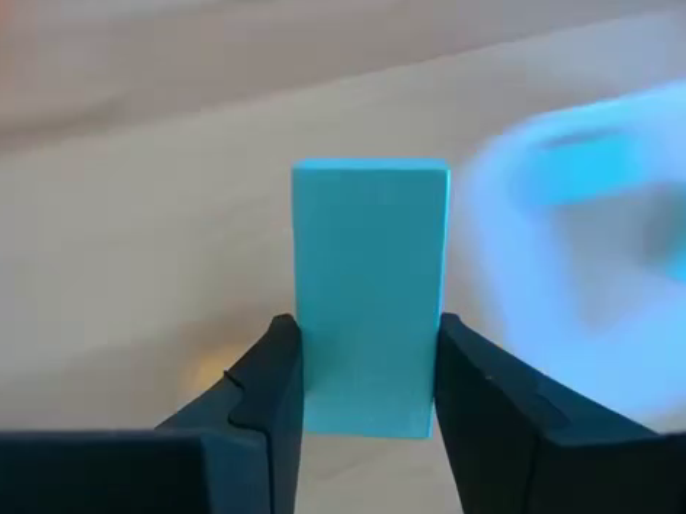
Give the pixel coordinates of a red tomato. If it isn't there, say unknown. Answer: unknown
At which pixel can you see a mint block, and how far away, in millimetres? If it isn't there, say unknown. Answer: [369, 292], 94 millimeters
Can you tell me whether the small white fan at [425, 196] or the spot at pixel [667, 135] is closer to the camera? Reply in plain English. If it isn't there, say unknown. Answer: unknown
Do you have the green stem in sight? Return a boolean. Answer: false
